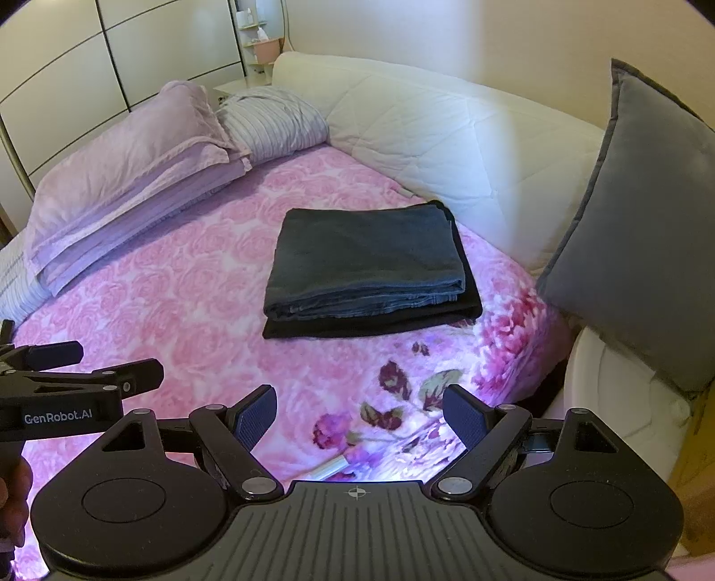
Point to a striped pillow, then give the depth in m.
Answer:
(273, 123), 0.858 m

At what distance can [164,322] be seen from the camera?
0.604m

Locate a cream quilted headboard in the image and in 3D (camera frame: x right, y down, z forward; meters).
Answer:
[456, 143], at (0.215, -0.333, 0.590)

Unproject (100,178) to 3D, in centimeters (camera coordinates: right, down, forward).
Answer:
(-64.7, -34.3, 64.7)

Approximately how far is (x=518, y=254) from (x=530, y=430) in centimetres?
56.9

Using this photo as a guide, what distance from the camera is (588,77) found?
0.402m

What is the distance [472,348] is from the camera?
488 mm

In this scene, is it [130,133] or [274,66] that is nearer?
[130,133]

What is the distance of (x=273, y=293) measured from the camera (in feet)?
1.736

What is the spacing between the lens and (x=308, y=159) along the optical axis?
0.909 meters

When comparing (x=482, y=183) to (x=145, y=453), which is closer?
(x=145, y=453)

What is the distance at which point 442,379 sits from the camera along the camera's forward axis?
1.518ft

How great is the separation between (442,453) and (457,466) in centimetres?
52.2

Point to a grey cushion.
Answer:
(648,224)

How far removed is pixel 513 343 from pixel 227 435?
0.519 m

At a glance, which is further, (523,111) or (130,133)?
(130,133)

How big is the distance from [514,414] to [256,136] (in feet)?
3.181

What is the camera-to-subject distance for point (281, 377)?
0.494 m

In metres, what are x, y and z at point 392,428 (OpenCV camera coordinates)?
(0.059, 0.160, 0.435)

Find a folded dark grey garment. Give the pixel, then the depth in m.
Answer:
(371, 259), 0.550 m

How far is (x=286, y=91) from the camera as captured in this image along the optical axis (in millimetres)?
960

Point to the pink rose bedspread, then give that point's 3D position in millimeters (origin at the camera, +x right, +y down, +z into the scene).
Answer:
(188, 313), at (-315, 6, 608)
